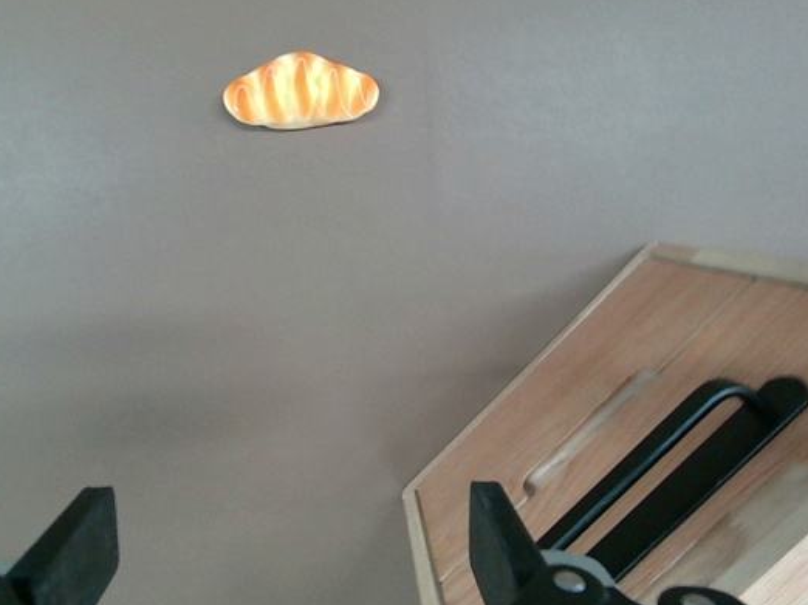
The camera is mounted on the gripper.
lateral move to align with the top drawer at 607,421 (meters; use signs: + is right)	0.200
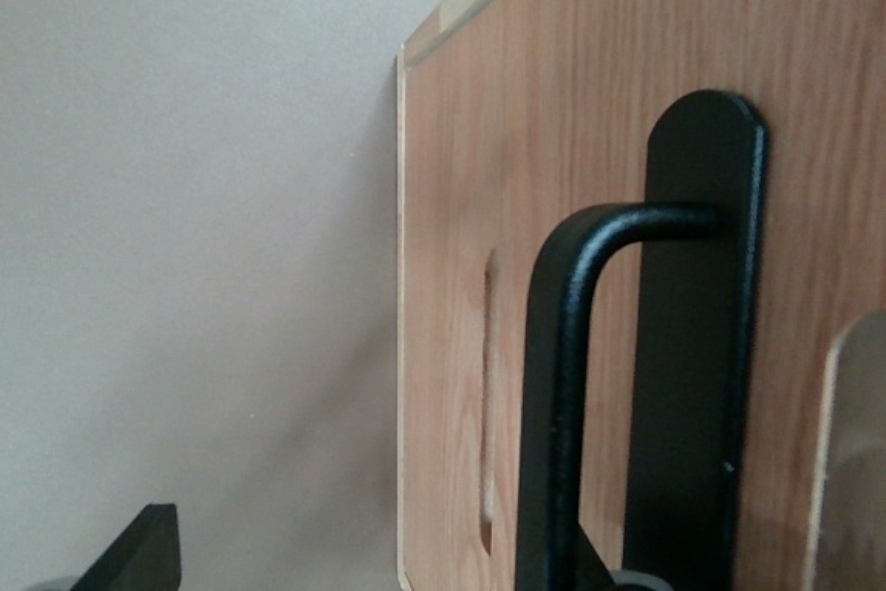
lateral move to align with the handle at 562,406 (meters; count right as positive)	0.041
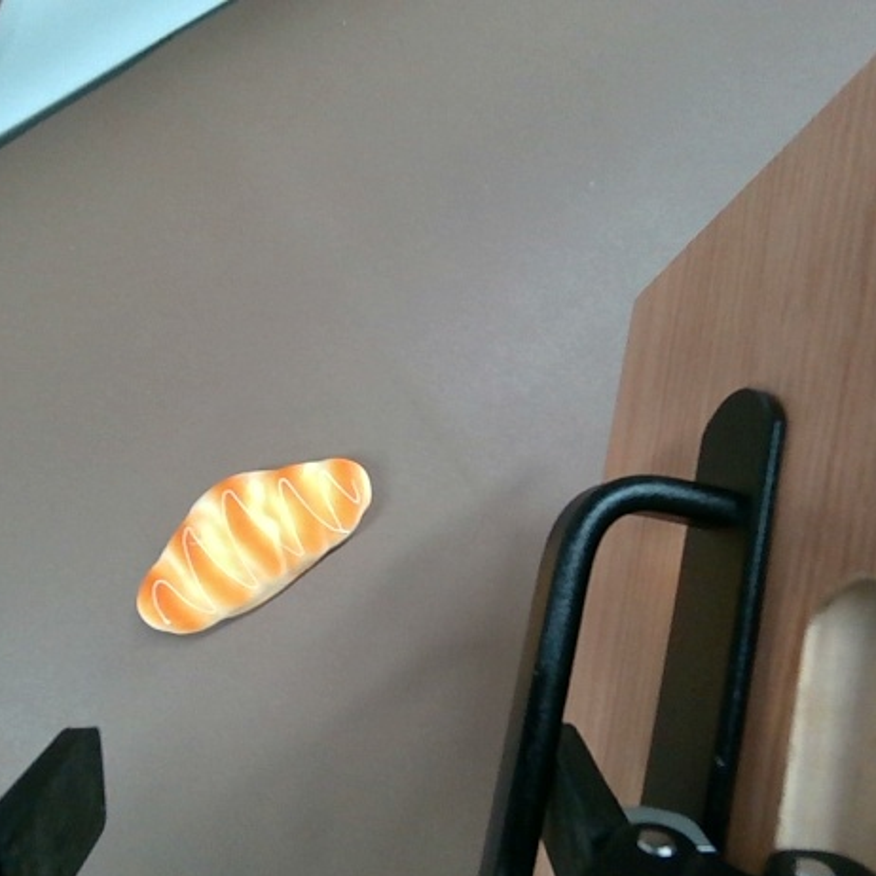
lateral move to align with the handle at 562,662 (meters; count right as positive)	0.047
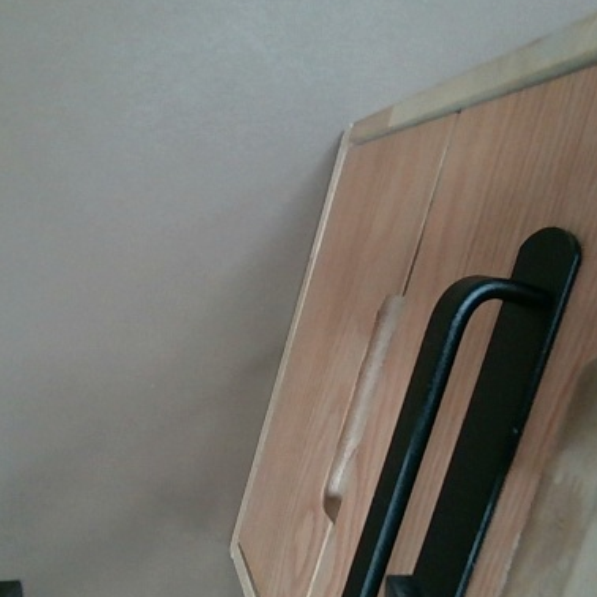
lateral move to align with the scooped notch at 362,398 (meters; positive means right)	0.074
